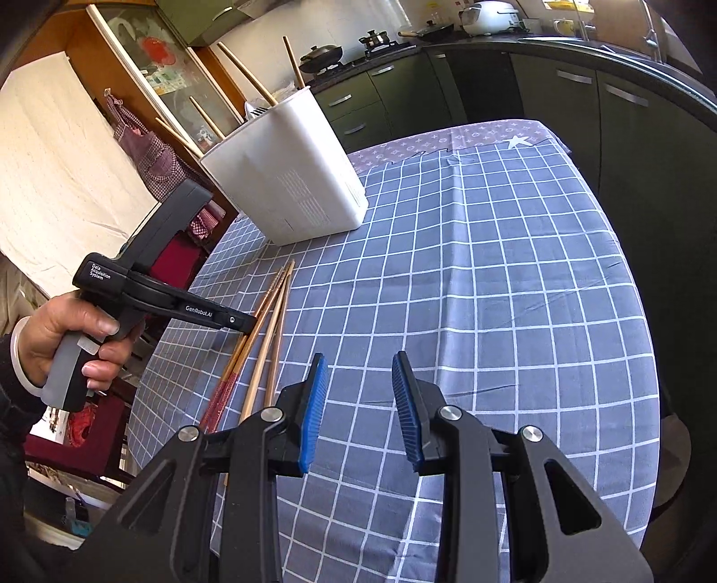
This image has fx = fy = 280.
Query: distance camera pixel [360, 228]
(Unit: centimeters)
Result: About 29.6 cm.
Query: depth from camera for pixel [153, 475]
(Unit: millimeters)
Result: About 45 mm.
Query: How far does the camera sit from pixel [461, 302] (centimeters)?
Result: About 18.7 cm.
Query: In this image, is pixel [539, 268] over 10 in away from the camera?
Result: No.
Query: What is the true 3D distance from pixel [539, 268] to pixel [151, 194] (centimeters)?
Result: About 150.6 cm.
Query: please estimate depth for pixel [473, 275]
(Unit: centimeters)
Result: About 19.5 cm.
